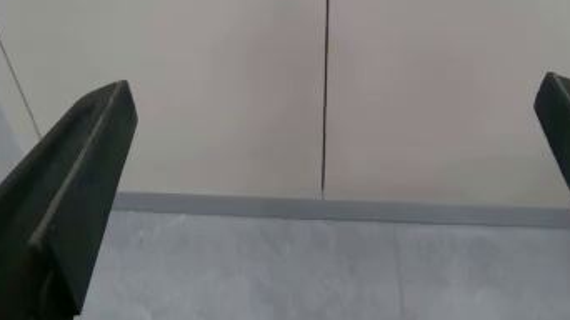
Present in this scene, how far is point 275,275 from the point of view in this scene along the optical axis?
925 mm

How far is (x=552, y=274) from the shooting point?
898mm

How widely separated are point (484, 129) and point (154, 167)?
0.498 m

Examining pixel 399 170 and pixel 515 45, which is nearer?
pixel 515 45

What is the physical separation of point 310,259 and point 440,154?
0.967ft

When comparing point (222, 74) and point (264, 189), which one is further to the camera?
point (264, 189)

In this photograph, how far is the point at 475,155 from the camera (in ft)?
2.606

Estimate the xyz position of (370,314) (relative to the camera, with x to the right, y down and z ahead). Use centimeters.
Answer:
(13.8, 24.4, 87.6)

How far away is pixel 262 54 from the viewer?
0.684m

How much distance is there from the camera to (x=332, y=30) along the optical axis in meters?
0.653

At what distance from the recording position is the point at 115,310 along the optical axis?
0.895 meters

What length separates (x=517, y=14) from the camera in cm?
61.7

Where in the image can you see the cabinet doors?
[434, 14]

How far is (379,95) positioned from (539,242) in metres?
0.443

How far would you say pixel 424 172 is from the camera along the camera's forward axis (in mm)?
830

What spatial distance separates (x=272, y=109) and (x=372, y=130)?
0.480ft

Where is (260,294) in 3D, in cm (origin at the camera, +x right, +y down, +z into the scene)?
(-3.8, 21.8, 90.5)
